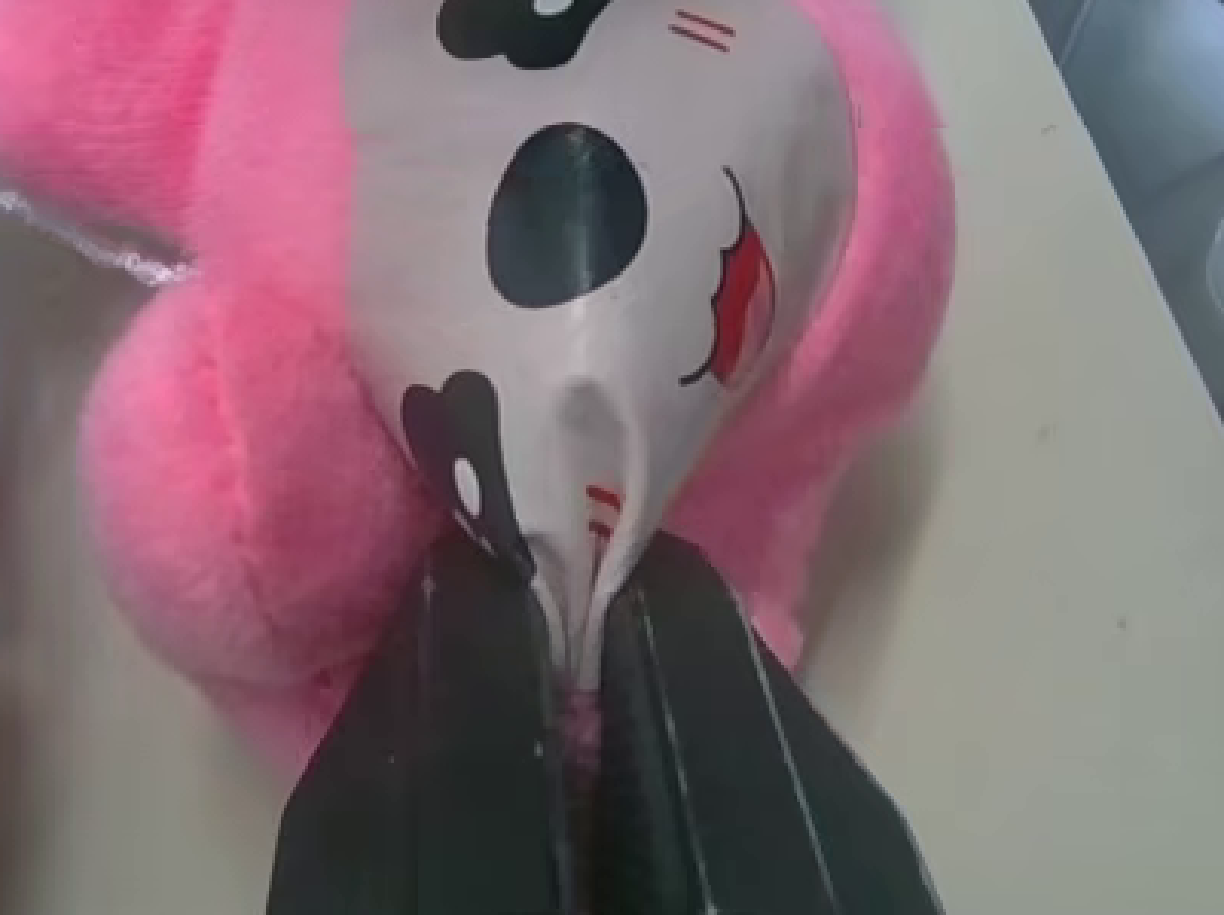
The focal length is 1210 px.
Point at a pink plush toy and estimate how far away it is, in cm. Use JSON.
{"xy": [560, 211], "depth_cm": 8.6}
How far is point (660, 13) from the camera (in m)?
0.092
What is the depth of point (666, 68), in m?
0.088
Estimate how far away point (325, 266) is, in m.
0.093
